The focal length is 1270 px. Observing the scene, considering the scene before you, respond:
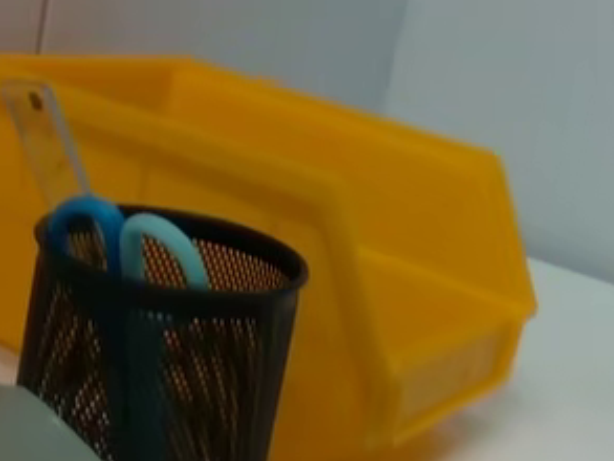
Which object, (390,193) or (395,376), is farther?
(390,193)

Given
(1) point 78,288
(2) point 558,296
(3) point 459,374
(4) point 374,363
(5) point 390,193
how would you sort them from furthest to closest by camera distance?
(2) point 558,296
(5) point 390,193
(3) point 459,374
(4) point 374,363
(1) point 78,288

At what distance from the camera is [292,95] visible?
24.16 inches

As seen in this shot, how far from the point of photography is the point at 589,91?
34.79 inches

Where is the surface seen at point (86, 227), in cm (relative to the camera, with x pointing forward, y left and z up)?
(38.7, 6.6, 0.1)

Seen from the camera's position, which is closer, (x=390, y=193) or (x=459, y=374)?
(x=459, y=374)

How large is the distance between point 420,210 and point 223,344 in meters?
0.230

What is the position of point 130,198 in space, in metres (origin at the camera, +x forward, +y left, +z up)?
(0.504, 0.069, 0.013)

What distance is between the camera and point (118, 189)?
1.663ft

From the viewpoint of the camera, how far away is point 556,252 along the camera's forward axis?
2.987ft

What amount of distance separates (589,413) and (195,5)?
30.3 centimetres

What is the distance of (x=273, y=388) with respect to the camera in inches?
15.37

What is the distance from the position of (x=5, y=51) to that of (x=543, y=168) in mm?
447

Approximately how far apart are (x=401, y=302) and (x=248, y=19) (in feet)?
0.807

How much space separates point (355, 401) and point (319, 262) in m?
0.051

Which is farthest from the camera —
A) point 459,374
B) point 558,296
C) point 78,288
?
point 558,296

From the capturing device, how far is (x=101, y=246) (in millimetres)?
392

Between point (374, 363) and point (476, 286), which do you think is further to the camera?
point (476, 286)

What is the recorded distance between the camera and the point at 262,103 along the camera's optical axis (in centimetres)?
61.7

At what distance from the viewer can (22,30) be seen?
23.12 inches

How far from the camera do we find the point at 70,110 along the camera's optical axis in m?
0.508

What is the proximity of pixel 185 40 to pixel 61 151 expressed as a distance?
340mm

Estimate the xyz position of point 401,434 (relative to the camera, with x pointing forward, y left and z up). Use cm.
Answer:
(47.6, -3.5, -7.6)
